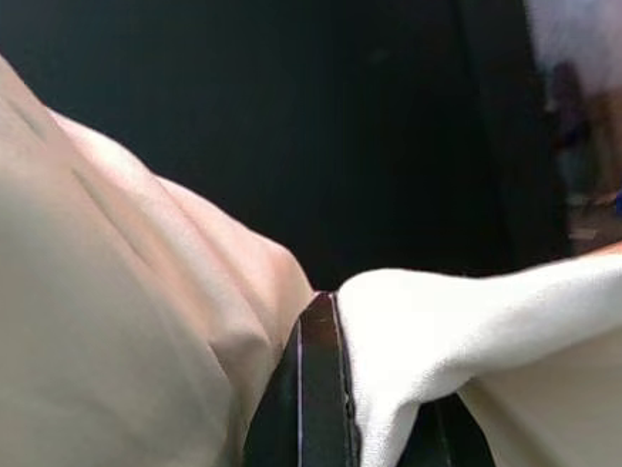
How far off is pixel x=402, y=429 from whoever took this picture, in cm? Roughly is fine. Spell it out.
Answer:
seven centimetres
Please tell me the depth of pixel x=107, y=372 as seen from the camera. I need it in cm. Roughly is fine. Spell it out.
Answer:
seven centimetres
Find the depth of pixel x=124, y=343. I need it in cm. Roughly is fine. Spell it out.
Answer:
seven centimetres
